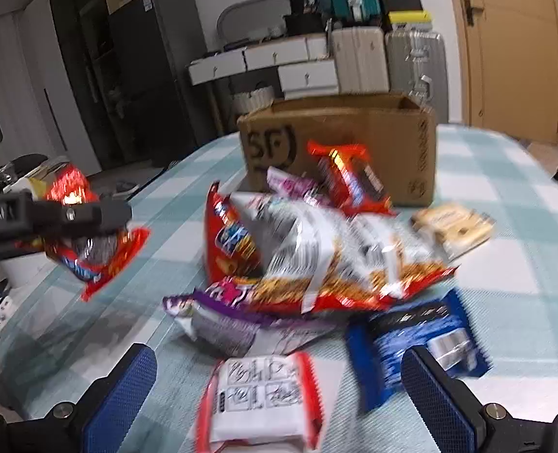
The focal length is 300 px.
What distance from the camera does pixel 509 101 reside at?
180.9 cm

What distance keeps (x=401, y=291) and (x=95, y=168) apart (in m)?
3.70

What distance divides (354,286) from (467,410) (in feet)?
0.40

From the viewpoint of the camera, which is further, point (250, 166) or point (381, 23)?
point (381, 23)

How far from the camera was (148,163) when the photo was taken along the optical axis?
9.003 feet

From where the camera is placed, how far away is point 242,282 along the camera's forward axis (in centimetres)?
19.0

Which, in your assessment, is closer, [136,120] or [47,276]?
[47,276]

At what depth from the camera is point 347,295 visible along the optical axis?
17.9 centimetres

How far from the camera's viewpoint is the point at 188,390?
0.598 ft

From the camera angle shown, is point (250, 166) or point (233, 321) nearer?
point (233, 321)

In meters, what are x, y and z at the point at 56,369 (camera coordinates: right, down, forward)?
(-0.225, 0.134, 0.212)

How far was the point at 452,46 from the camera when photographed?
1.77 meters

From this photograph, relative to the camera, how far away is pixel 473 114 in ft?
6.61

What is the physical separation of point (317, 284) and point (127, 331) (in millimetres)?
195

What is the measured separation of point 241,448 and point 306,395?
5.4 cm

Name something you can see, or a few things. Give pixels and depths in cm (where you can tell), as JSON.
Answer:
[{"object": "checked tablecloth", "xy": [532, 318]}, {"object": "blue packet", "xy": [399, 340], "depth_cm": 15.5}, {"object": "open cardboard box", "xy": [342, 137], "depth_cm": 30.2}]

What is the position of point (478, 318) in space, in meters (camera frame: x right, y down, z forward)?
(0.155, 0.066, 0.185)

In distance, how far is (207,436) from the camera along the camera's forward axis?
13.1 cm
